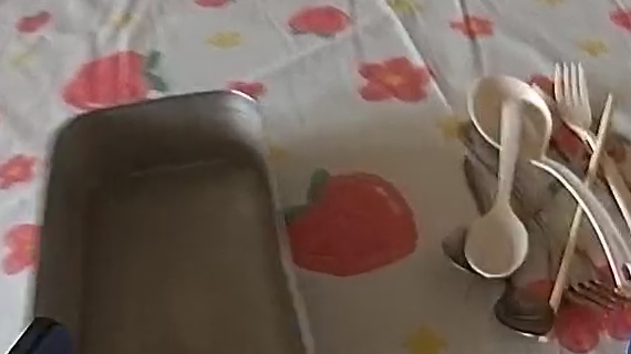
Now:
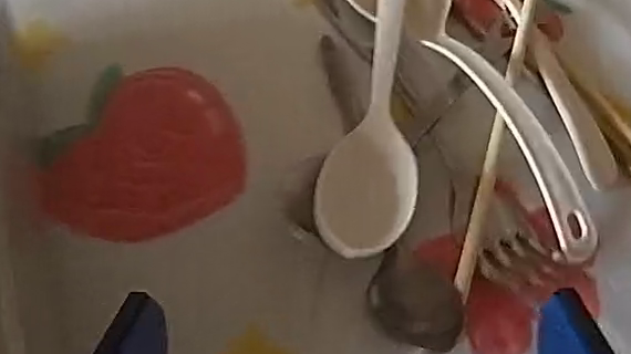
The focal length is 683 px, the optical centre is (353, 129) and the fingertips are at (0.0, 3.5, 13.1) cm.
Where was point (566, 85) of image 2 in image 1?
[625, 190]
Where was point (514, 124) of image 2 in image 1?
[590, 212]
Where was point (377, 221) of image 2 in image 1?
[503, 262]
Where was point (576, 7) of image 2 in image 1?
out of view
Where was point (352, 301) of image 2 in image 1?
[485, 312]
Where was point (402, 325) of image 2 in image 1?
[518, 318]
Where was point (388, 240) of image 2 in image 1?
[510, 271]
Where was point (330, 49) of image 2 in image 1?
[469, 166]
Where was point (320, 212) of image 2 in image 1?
[468, 255]
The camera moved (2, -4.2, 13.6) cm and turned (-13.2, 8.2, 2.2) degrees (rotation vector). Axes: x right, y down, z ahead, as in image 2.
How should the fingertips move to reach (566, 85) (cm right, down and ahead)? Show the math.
Match in image 1: (625, 190)
Lens distortion: too large to triangulate
Depth by eye ≈ 26.4 cm
Right of the camera ≈ 8.5 cm
Down from the camera ≈ -1.7 cm
From the fingertips = (right, down, depth) - fingertips = (8.5, -1.7, 26.4) - (0.0, 3.5, 13.1) = (8.5, -5.2, 13.3) cm
Between the fingers? no
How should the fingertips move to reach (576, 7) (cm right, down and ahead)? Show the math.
Match in image 1: out of view, so can't triangulate
Depth by eye ≈ 30.6 cm
Right of the camera ≈ 10.5 cm
Down from the camera ≈ -5.8 cm
From the fingertips = (right, down, depth) - fingertips = (10.5, -5.8, 30.6) - (0.0, 3.5, 13.1) = (10.5, -9.3, 17.5) cm
Between the fingers? no
